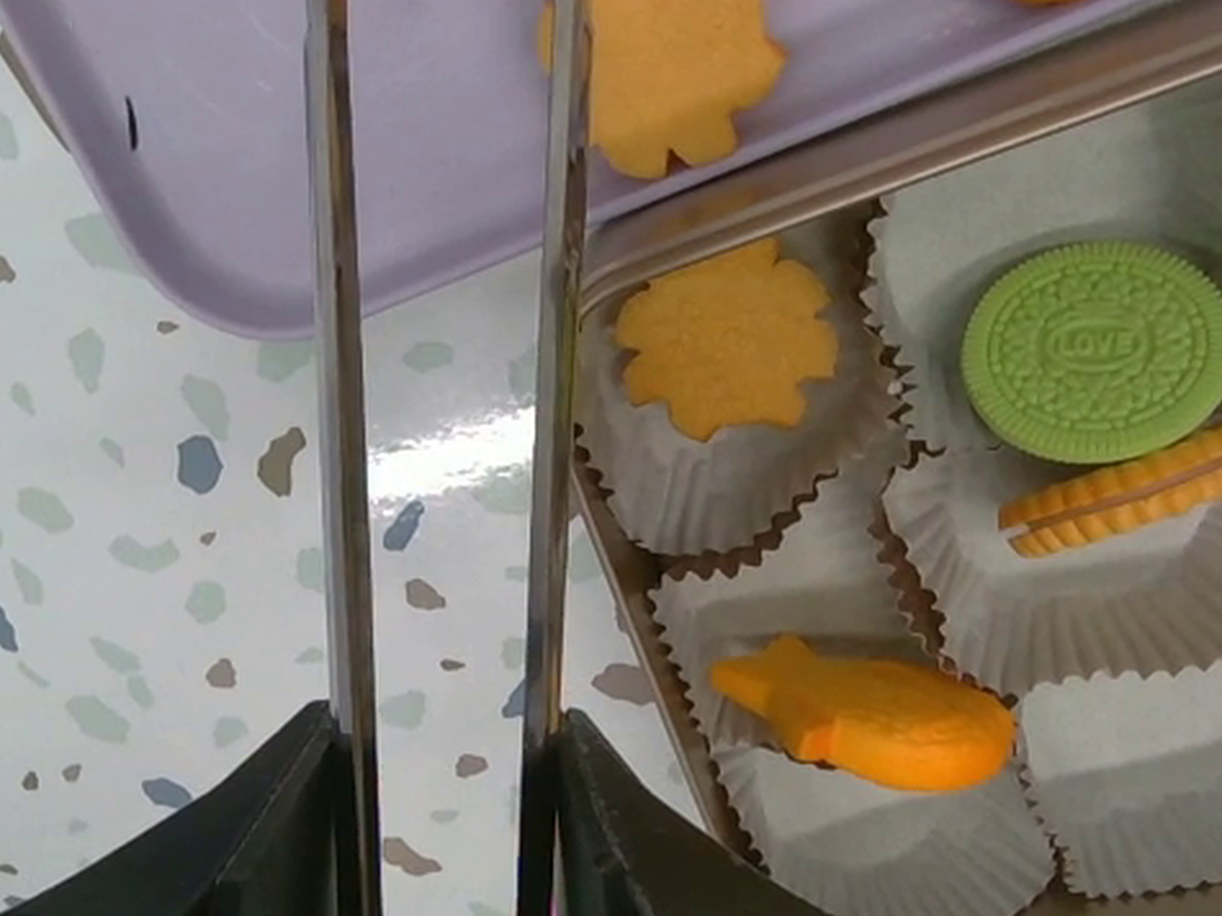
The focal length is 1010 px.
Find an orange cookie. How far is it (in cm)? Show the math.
Location: (683, 60)
Endpoints: (592, 54), (783, 54)
Size in the image = 783 - 592 = 191 px
True size ≈ 3.3 cm
Depth = focal length * true size / size in the image = 1010 * 3.3 / 191 = 17.5 cm
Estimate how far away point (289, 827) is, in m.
0.102
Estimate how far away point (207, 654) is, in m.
0.280
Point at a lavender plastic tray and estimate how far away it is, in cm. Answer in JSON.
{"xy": [173, 27], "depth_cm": 20.1}
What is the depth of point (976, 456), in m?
0.211
